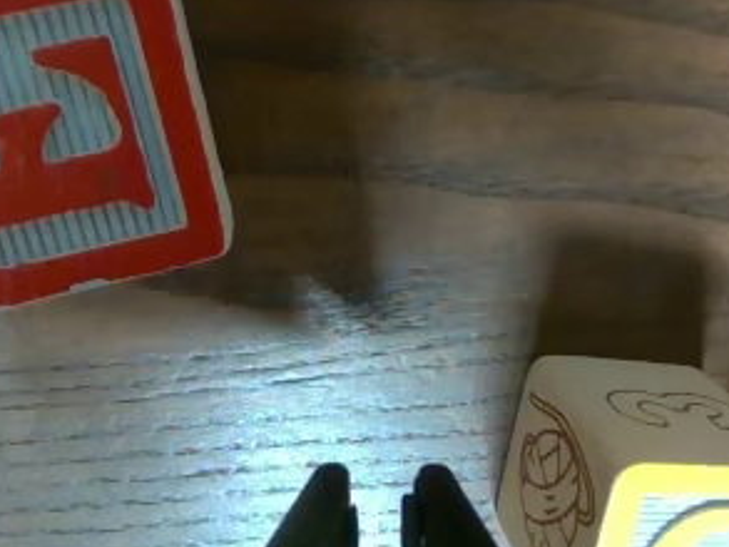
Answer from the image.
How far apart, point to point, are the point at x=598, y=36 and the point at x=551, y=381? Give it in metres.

0.049 m

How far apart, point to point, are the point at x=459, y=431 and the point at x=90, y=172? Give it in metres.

0.072 m

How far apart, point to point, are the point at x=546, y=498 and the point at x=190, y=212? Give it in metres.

0.066 m

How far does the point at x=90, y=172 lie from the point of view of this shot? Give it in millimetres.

Depth: 75 mm.

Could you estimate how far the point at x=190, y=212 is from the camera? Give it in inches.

Approximately 3.0 in.

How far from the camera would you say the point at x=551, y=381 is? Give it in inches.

The camera is 4.6 in from the point at x=551, y=381.

